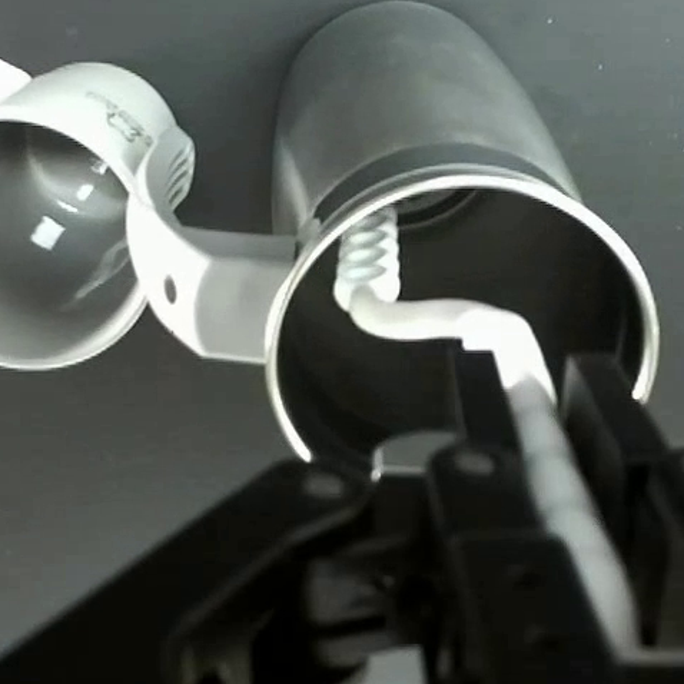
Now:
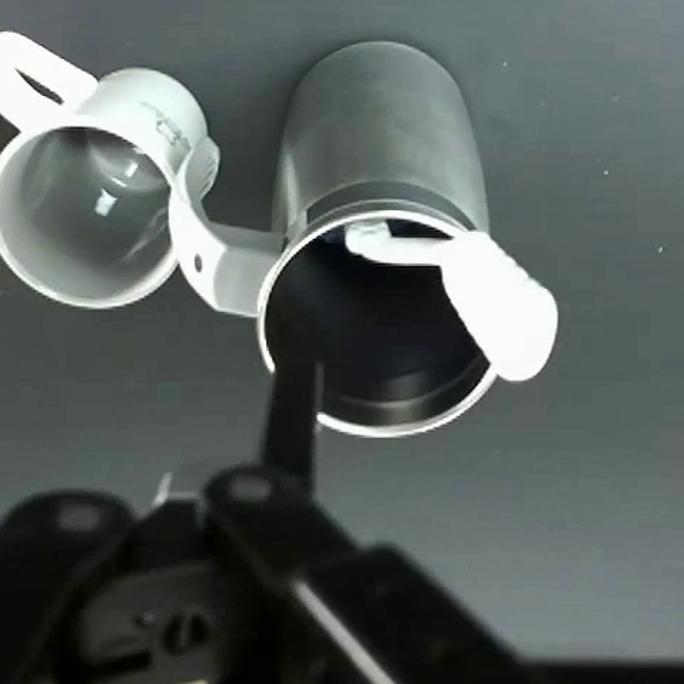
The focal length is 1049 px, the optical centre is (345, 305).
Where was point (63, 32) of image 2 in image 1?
out of view
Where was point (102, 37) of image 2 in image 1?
[36, 28]
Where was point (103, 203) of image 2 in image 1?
[46, 233]
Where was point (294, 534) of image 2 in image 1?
on the gripper
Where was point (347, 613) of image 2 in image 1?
on the gripper
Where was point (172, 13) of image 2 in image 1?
out of view
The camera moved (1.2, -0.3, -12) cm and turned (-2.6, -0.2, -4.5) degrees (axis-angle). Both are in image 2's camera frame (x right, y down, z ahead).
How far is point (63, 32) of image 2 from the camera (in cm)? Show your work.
In image 1: out of view, so can't triangulate
Estimated depth ≈ 53.3 cm
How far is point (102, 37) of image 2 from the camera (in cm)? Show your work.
In image 1: (36, 28)
Lens distortion: small
With the camera's turn undone = (36, 28) rotated by (2.6, 0.2, 4.5) degrees = (61, -47)
Disparity in y = -47 - 37 = -84 px
Pixels from centre = -47 - 305 = -352 px
Depth = (focal length · move down - pixels from centre · move ahead) / disparity = (1049 · (-0.3) - (-352) · (-12)) / (-84) = (-314.7 - 4224) / (-84) = -4538.7 / (-84) = 54.0 cm
